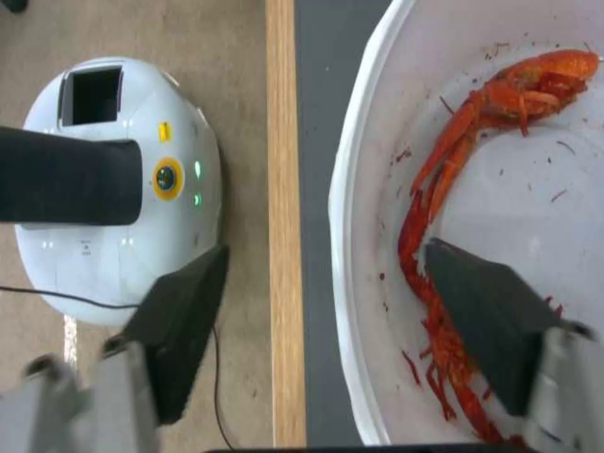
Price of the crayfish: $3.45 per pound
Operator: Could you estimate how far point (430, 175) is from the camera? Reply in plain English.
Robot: The depth of point (430, 175) is 18.9 cm.
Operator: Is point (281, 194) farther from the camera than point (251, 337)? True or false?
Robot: False.
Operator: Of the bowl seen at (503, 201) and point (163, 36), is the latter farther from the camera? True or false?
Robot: True.
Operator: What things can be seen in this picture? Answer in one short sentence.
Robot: There are red crayfish in a white container, a dark table with a wooden edge, a white rounded machine on the floor, a cable and gripper fingers.
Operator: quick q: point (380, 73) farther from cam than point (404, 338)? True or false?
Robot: False.
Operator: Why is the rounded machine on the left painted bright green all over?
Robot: It isn't green; its body is white.
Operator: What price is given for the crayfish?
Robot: $3.45 per pound
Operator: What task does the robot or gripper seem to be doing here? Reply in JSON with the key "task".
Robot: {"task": "picking up crayfish from a white container"}
